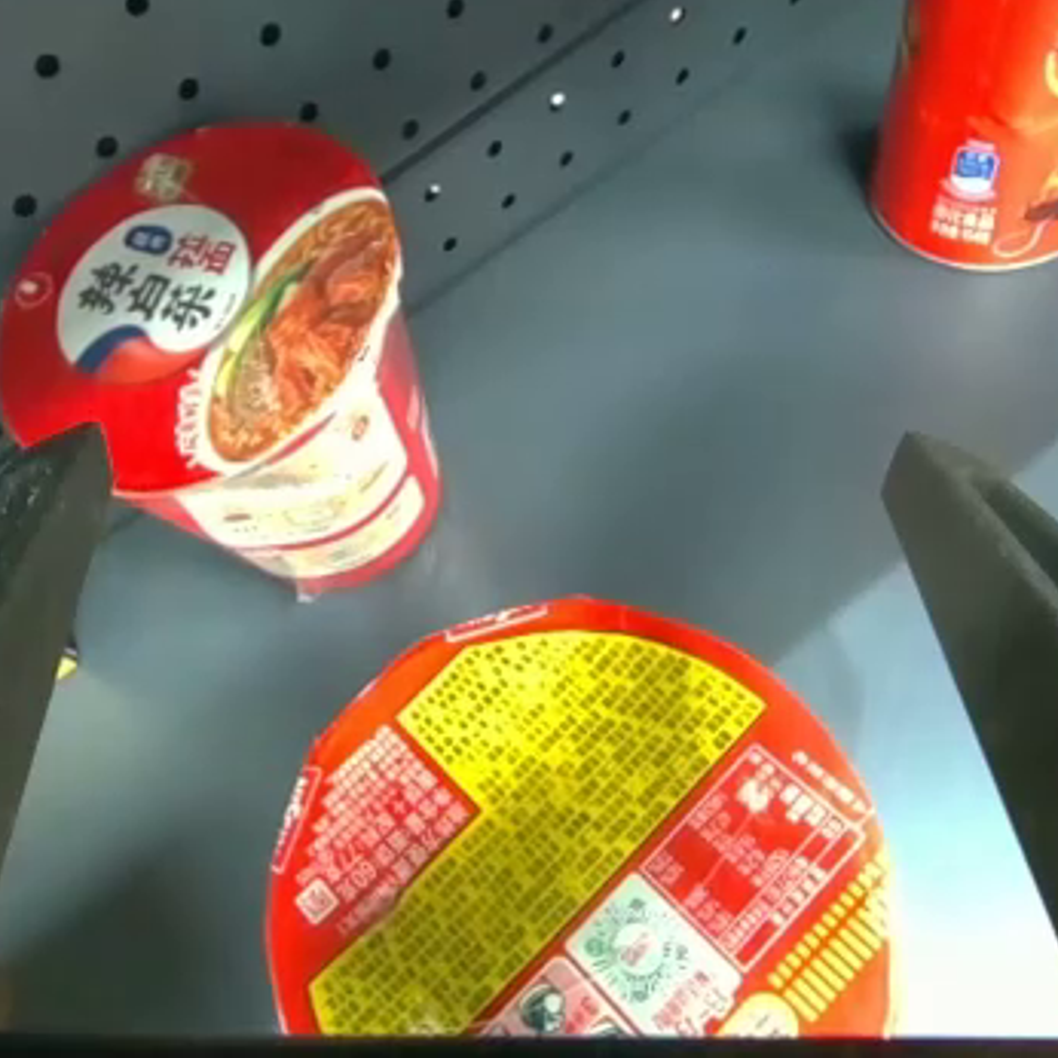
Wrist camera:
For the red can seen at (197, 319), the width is 9.8 cm.
